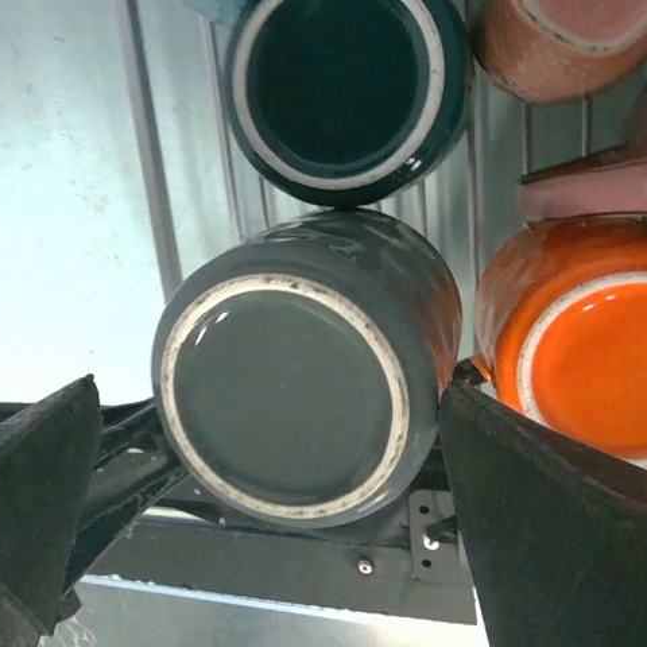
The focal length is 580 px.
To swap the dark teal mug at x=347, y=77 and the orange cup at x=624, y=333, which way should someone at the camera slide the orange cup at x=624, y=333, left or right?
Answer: left
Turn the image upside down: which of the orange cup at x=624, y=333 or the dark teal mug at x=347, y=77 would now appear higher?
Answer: the orange cup
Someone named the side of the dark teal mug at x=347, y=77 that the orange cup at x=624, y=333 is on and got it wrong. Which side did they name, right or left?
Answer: left
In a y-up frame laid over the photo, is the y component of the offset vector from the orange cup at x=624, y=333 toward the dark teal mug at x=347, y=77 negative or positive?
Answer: positive
